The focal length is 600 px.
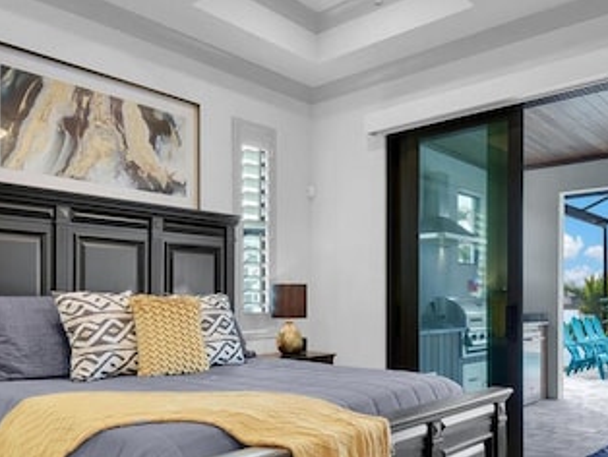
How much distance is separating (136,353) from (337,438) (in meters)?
1.40

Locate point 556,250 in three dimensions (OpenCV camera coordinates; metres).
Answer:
(2.99, 0.30, 7.09)

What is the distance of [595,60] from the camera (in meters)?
3.59

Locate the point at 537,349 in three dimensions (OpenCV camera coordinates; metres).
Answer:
(2.62, 1.38, 6.57)

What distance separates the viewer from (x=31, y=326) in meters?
2.77

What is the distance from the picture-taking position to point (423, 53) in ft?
14.5

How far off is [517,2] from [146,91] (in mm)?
2330

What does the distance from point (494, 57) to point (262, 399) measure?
3000 mm

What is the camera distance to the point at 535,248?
23.8 ft

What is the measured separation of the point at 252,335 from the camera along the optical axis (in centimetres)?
447

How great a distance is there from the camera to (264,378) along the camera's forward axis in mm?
2653

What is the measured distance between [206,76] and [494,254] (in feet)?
7.74

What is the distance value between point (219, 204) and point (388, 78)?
1597 millimetres

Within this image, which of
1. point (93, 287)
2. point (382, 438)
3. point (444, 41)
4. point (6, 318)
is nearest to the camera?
point (382, 438)

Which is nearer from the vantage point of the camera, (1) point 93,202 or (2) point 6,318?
(2) point 6,318

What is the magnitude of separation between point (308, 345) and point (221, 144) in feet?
5.80

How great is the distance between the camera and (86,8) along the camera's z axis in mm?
3711

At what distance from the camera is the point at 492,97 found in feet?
13.1

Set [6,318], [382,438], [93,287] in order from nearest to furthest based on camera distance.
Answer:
[382,438]
[6,318]
[93,287]

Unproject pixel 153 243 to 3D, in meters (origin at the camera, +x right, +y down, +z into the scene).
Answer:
(-0.94, 0.11, 3.78)

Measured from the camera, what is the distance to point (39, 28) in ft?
11.5

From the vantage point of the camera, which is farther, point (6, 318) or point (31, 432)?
point (6, 318)

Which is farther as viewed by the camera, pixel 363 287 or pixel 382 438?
pixel 363 287
